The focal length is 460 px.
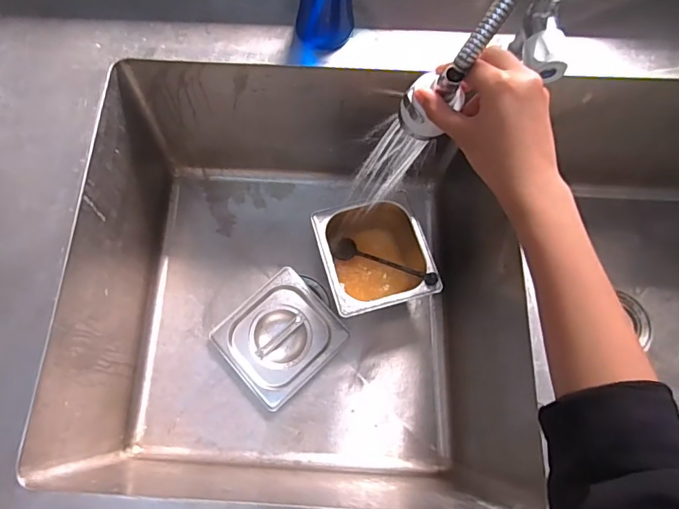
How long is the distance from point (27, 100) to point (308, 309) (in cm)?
50.8

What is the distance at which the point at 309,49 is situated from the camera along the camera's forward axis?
1.999ft

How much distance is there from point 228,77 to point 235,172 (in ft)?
0.905

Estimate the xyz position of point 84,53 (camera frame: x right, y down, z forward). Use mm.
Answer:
(-335, -264, 574)

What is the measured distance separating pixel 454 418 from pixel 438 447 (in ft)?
0.199

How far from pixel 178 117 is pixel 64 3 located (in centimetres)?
20.8

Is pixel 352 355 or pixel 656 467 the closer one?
pixel 656 467

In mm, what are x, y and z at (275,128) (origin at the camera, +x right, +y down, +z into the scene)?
(-110, -211, 764)

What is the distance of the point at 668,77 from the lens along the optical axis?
0.650m

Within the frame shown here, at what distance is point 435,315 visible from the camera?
0.813 meters

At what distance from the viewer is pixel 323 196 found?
87.2 cm

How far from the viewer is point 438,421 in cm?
77.1

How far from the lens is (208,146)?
0.815 meters

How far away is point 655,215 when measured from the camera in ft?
3.256

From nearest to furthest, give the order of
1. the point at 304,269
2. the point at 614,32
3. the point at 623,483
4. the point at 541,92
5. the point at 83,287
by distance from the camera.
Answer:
the point at 623,483
the point at 541,92
the point at 83,287
the point at 614,32
the point at 304,269

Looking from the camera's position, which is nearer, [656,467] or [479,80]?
[656,467]

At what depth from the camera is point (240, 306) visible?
2.591 feet

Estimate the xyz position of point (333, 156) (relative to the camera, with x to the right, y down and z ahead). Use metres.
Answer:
(-0.014, -0.173, 0.812)

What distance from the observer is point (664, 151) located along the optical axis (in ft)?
2.813

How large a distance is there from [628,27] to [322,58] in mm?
428

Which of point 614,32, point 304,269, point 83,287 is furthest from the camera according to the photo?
point 304,269

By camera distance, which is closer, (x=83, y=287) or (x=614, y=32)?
(x=83, y=287)

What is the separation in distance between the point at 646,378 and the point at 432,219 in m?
0.594
